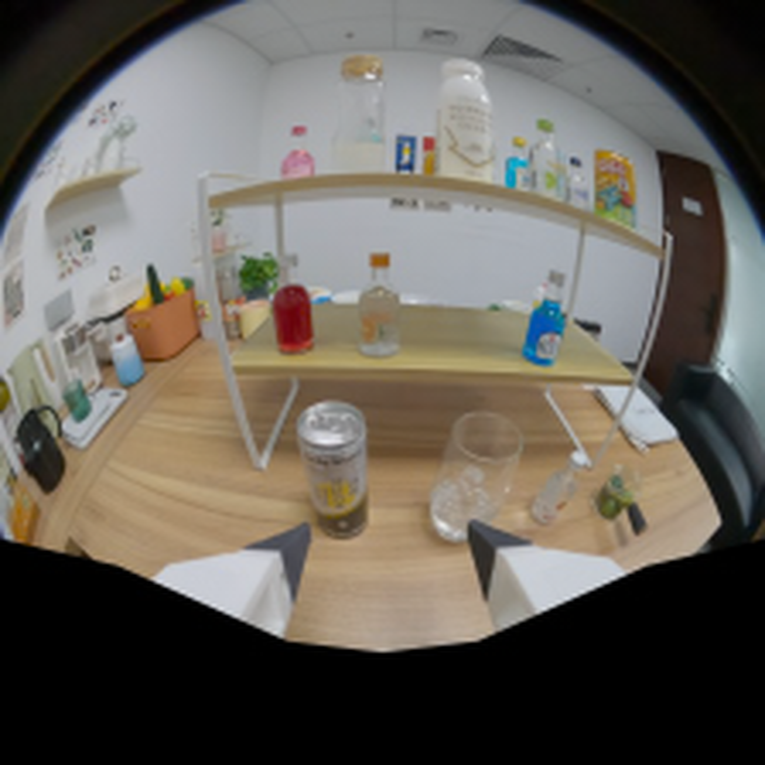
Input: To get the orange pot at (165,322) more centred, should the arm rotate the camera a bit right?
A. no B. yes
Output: A
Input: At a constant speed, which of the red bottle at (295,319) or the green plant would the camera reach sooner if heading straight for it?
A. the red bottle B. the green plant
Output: A
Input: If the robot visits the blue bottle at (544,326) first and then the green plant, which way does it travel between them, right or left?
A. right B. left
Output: B
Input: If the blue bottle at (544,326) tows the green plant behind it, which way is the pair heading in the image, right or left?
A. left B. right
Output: B
